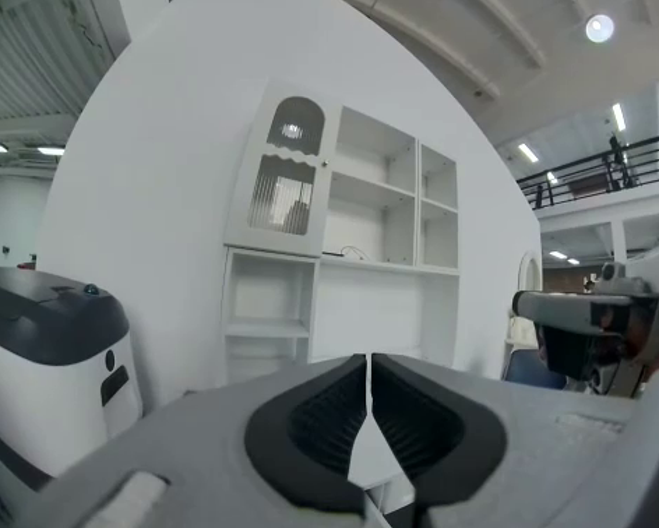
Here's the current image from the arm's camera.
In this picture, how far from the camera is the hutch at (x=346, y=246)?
1003 millimetres
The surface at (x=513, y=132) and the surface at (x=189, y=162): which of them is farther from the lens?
the surface at (x=513, y=132)
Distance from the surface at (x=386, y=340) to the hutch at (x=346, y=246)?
528 millimetres
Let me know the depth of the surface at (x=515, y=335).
1346 millimetres
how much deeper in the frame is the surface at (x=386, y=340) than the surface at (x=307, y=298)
284 millimetres
